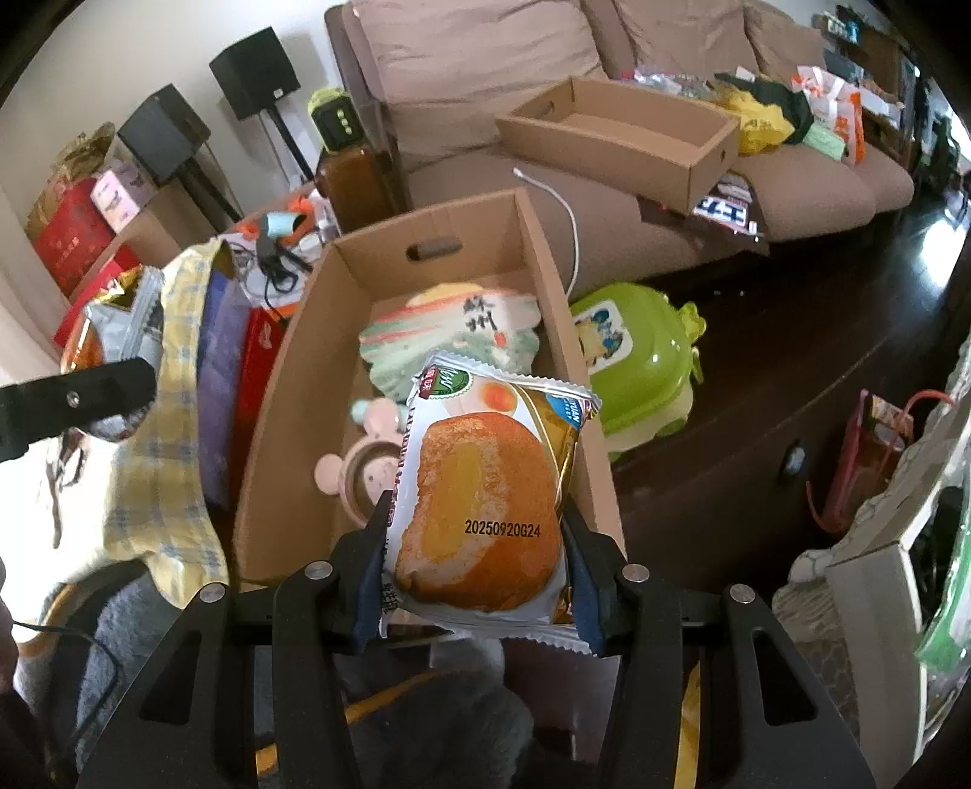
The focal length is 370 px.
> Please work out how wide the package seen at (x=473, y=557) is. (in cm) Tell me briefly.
roughly 4.6 cm
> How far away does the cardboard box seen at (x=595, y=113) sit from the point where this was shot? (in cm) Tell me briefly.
About 57.1 cm from the camera.
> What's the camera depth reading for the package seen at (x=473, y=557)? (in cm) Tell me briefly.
8.5 cm.
